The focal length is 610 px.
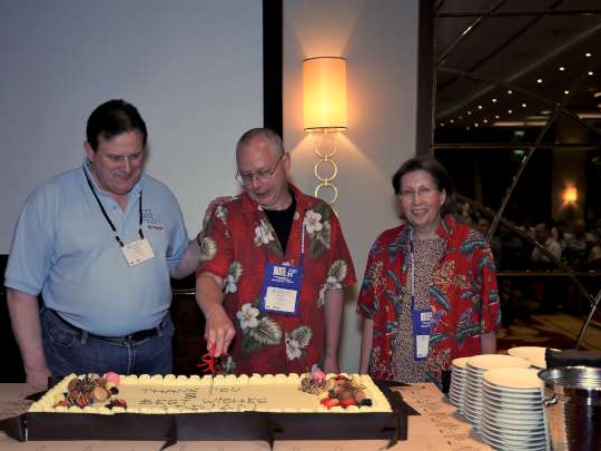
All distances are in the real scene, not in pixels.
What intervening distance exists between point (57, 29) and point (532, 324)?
11.4 ft

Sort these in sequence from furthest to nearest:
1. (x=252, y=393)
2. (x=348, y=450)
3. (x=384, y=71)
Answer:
(x=384, y=71) → (x=252, y=393) → (x=348, y=450)

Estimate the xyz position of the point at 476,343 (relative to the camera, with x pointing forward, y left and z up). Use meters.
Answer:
(2.20, -0.64, -0.43)

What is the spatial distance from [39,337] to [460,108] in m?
2.75

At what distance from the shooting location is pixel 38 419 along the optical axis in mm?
1464

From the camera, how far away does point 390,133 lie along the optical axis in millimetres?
3712

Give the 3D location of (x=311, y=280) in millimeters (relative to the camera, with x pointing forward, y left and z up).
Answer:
(2241, -39, -199)

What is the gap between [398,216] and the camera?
12.2ft

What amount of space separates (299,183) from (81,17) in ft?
5.23

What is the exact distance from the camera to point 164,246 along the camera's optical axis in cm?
234

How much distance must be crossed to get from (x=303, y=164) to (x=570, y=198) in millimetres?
1828

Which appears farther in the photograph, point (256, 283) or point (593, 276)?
point (593, 276)

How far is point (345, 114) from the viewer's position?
354cm

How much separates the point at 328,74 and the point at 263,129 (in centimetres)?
143

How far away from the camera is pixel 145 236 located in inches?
90.3

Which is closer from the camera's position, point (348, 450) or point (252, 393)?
point (348, 450)

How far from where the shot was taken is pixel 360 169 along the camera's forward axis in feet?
12.2

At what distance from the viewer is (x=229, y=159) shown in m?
3.72

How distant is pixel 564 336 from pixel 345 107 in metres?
2.11

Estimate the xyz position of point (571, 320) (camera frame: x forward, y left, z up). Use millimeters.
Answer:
(3941, -1780, -621)

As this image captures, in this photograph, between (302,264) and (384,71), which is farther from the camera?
(384,71)

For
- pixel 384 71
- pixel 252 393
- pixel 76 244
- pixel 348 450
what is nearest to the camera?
pixel 348 450

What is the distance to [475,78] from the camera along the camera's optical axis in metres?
3.79
